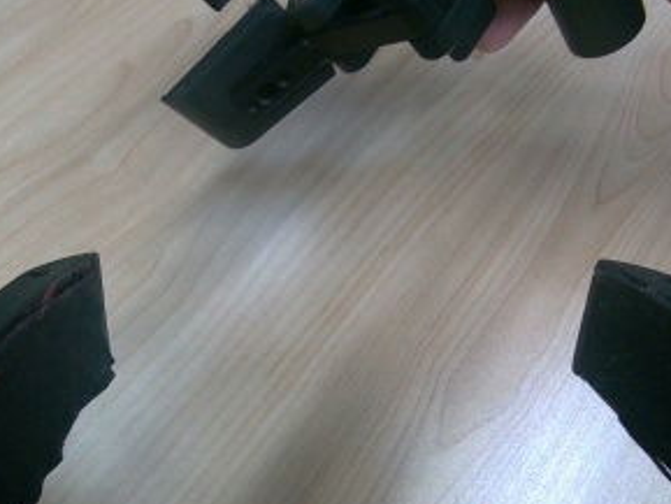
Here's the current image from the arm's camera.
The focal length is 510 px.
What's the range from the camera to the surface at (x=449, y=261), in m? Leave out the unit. 0.212
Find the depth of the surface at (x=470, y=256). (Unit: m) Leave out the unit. 0.213
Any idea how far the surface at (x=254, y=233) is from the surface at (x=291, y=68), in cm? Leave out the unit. 10.1
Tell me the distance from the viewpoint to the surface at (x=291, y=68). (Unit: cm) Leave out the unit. 12.1
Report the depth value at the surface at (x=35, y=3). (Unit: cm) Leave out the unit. 27.2
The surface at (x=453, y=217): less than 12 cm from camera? No.
